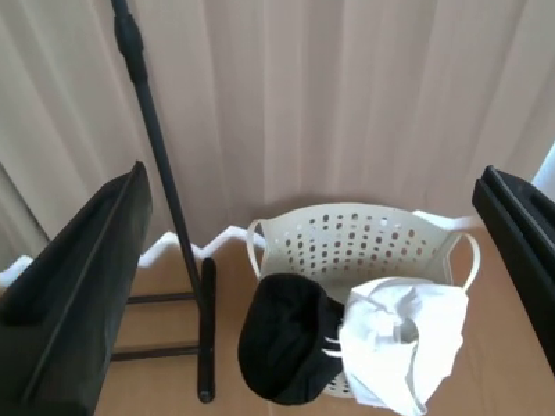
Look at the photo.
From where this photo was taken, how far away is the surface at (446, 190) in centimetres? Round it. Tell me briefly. Approximately 139 centimetres.
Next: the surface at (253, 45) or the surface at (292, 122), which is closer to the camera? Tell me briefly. The surface at (253, 45), by the look of it.
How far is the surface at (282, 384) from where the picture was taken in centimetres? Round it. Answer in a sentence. It's roughly 78 centimetres from the lens.
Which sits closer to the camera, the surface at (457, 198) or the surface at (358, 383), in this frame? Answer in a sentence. Pretty sure it's the surface at (358, 383).
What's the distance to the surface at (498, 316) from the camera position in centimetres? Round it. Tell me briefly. Roughly 124 centimetres from the viewpoint.
